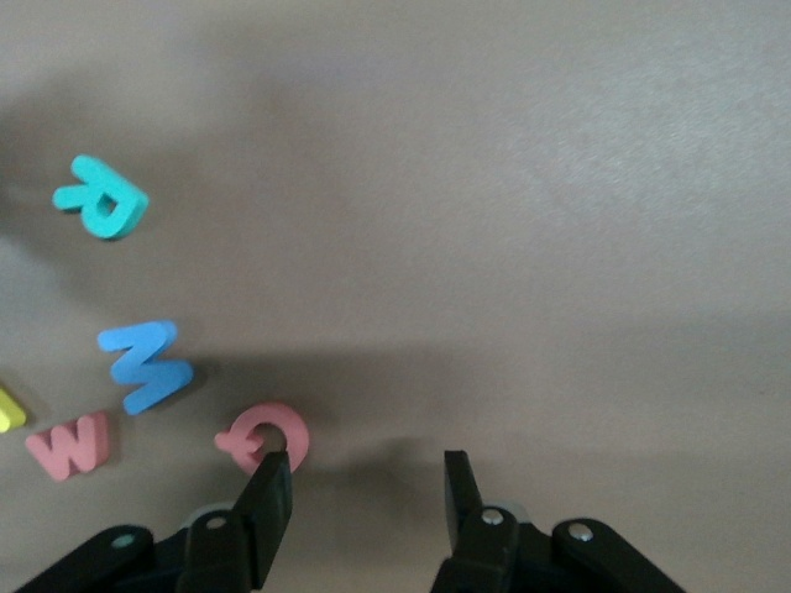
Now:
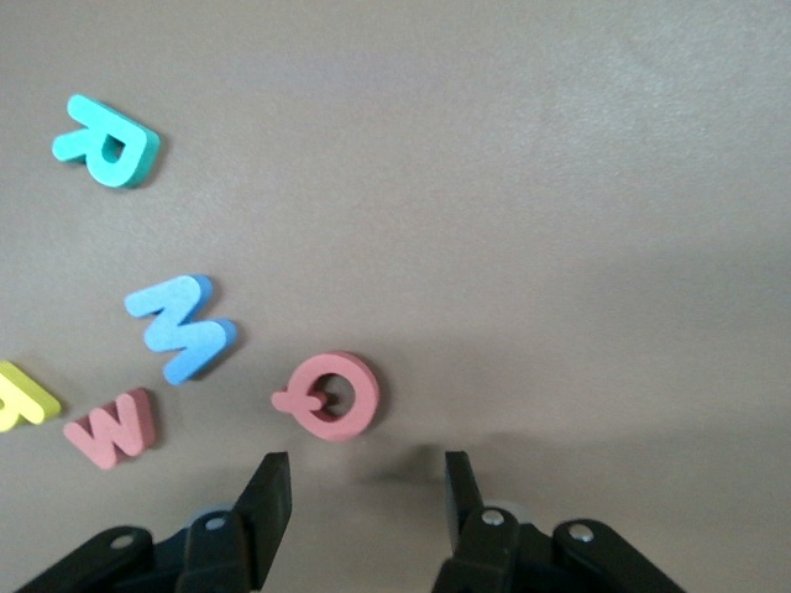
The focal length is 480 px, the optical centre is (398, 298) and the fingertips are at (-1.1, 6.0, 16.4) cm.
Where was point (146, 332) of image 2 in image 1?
[113, 366]
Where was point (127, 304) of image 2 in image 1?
[100, 339]
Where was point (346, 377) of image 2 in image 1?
[280, 427]
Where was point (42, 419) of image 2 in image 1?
[7, 429]
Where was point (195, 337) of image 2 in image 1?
[156, 376]
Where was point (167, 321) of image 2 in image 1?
[133, 359]
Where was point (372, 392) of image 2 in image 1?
[303, 436]
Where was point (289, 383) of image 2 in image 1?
[232, 426]
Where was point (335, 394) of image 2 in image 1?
[271, 438]
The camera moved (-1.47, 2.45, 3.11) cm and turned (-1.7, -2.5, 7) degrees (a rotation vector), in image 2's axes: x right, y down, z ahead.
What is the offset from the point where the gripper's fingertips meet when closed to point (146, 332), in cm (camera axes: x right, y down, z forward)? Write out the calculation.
Same point in image 1: (113, 366)
Lens distortion: small
Corrected for the turn = (113, 366) rotated by (1.7, 2.5, -7) degrees = (151, 382)
Shift in y = 382 − 332 = 50 px
Pixels from centre = 382 − 298 = 84 px
Depth = (focal length × move down − pixels from centre × move ahead) / shift = (480 × 2.45 − 84 × 3.11) / 50 = (1176 − 261.24) / 50 = 914.76 / 50 = 18.3 cm
Right of the camera = (x − centre x) × depth / focal length = (146 − 398) × 18.3 / 480 = -9.6 cm
Down from the camera = (y − centre y) × depth / focal length = (332 − 298) × 18.3 / 480 = 1.3 cm
Offset = (right, down, depth) − fingertips = (-9.6, 1.3, 18.3) − (-1.1, 6.0, 16.4) = (-8.5, -4.7, 1.9) cm
Between the fingers? no
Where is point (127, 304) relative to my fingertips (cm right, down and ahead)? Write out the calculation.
Same point in image 1: (100, 339)
Lens distortion: small
Corrected for the turn = (100, 339) rotated by (1.7, 2.5, -7) degrees = (135, 358)
Shift in y = 358 − 304 = 54 px
Pixels from centre = 358 − 298 = 60 px
Depth = (focal length × move down − pixels from centre × move ahead) / shift = (480 × 2.45 − 60 × 3.11) / 54 = (1176 − 186.6) / 54 = 989.4 / 54 = 18.3 cm
Right of the camera = (x − centre x) × depth / focal length = (127 − 398) × 18.3 / 480 = -10.3 cm
Down from the camera = (y − centre y) × depth / focal length = (304 − 298) × 18.3 / 480 = 0.2 cm
Offset = (right, down, depth) − fingertips = (-10.3, 0.2, 18.3) − (-1.1, 6.0, 16.4) = (-9.2, -5.8, 1.9) cm
Between the fingers? no
